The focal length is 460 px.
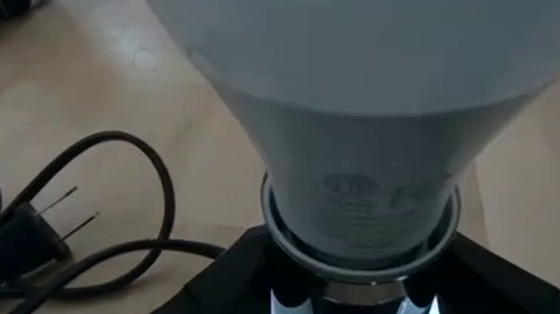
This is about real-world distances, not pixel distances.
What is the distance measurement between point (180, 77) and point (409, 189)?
225mm

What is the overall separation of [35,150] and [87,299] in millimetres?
98

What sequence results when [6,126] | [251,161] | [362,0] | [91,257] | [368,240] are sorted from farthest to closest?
[6,126]
[251,161]
[91,257]
[368,240]
[362,0]

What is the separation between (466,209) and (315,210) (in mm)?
129

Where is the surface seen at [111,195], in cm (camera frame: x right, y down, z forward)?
(-7.3, 1.7, 20.4)

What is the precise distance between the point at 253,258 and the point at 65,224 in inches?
5.34

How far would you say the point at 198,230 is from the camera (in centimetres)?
18.5

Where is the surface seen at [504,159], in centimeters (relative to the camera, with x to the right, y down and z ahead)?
(10.2, 0.1, 19.8)

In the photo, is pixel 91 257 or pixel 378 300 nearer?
pixel 378 300

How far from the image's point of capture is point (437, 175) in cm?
6.3

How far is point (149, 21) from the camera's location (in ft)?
1.068

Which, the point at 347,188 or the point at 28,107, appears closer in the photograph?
the point at 347,188

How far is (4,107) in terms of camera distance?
0.855 ft

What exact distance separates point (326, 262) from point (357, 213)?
0.75 inches

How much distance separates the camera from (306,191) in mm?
69

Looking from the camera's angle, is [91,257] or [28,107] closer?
[91,257]

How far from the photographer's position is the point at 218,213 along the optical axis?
191 mm

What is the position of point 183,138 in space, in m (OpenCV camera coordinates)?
(-0.047, -0.009, 0.229)

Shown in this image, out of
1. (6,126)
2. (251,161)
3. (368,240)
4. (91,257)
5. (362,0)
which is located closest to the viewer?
(362,0)

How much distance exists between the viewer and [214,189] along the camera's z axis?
0.659 feet

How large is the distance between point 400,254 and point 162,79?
0.218 m

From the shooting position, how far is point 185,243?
17.3cm

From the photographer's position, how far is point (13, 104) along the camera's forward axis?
262mm
